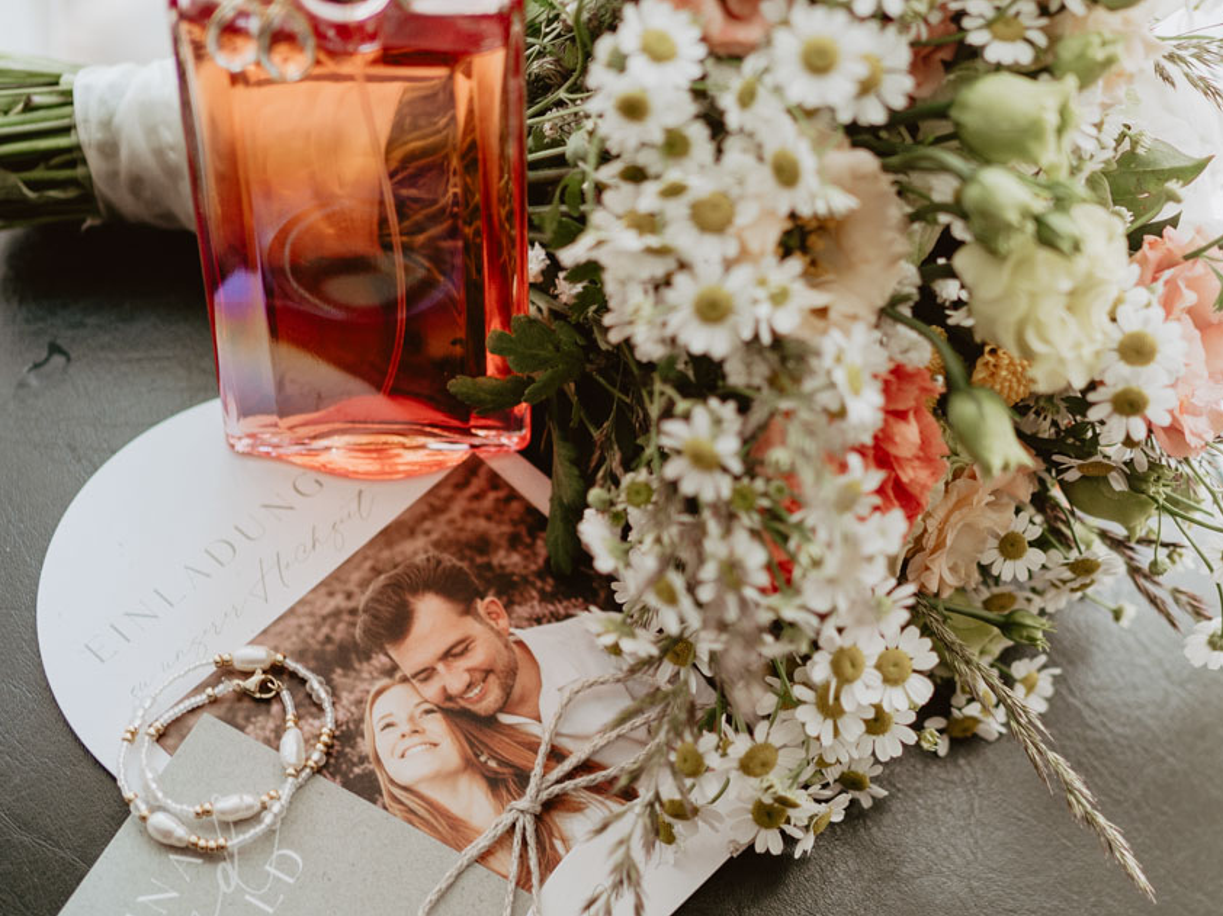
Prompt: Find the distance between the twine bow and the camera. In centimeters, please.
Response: 41.8 cm

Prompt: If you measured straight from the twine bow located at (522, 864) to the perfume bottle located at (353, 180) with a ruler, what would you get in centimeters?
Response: 13.6 cm

